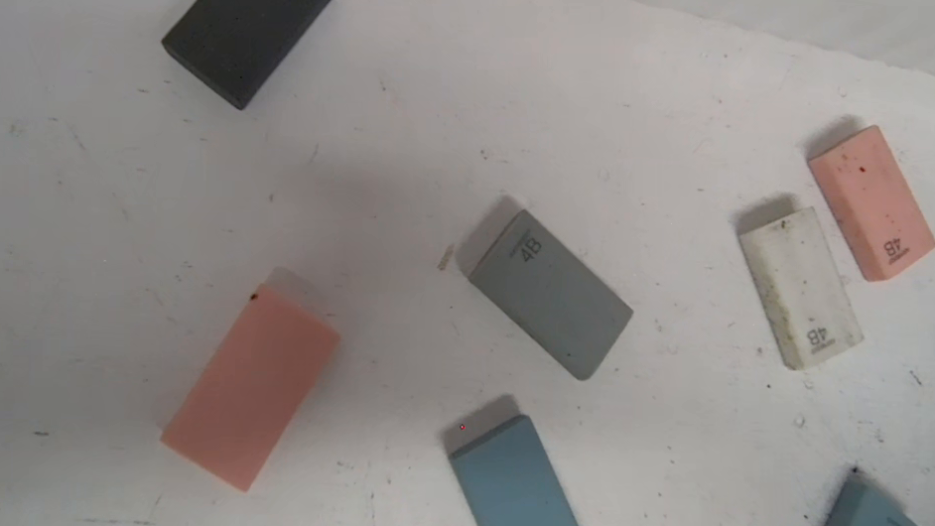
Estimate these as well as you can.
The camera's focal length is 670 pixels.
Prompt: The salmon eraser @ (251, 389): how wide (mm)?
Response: The salmon eraser @ (251, 389): about 24 mm.

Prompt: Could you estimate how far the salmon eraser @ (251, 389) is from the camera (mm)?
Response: 171 mm from the camera.

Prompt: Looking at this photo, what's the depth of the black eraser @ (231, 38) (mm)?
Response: Maybe 181 mm.

